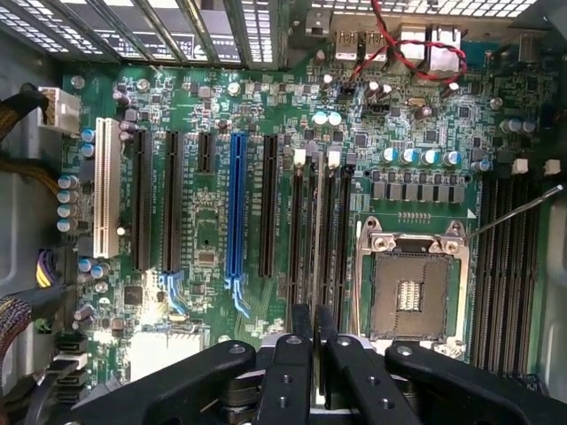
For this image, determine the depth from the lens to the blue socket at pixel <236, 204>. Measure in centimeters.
Maybe 22.1 cm.
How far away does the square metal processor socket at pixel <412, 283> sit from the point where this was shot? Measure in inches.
Estimated at 9.0 in.
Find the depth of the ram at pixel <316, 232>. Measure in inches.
Close to 8.8 in.
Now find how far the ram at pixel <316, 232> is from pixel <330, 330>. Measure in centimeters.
About 10.4 cm.
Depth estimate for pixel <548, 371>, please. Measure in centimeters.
About 22.8 cm from the camera.
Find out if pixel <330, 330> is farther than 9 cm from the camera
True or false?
True.
